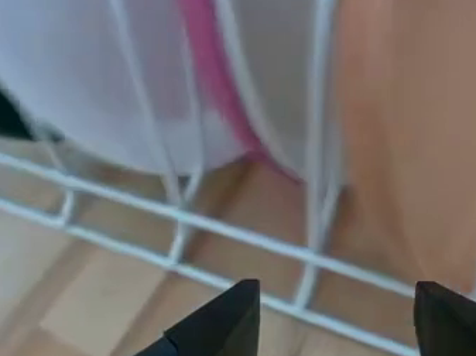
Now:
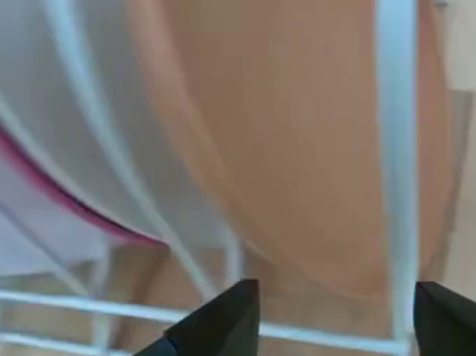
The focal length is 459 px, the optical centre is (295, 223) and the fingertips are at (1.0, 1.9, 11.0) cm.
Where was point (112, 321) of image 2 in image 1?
[189, 233]
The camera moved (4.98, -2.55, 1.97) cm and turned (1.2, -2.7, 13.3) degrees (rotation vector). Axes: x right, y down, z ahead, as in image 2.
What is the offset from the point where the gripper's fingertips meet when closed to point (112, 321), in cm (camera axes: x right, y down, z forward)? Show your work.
In image 1: (189, 233)
Lens distortion: small
With the camera's turn undone = (189, 233) rotated by (-1.2, 2.7, -13.3) degrees = (217, 264)
Disparity in x = 217 - 112 = 105 px
Pixels from centre = 217 - 295 = -78 px
Depth = (focal length × move right - pixels from centre × move ahead) / disparity = (459 × 4.98 - (-78) × 1.97) / 105 = (2285.82 - (-153.66)) / 105 = 2439.48 / 105 = 23.2 cm
Right of the camera = (x - centre x) × depth / focal length = (112 - 295) × 23.2 / 459 = -9.2 cm
Down from the camera = (y - centre y) × depth / focal length = (321 - 223) × 23.2 / 459 = 5.0 cm
Offset = (right, down, depth) - fingertips = (-9.2, 5.0, 23.2) - (1.0, 1.9, 11.0) = (-10.2, 3.1, 12.2) cm
Between the fingers? no
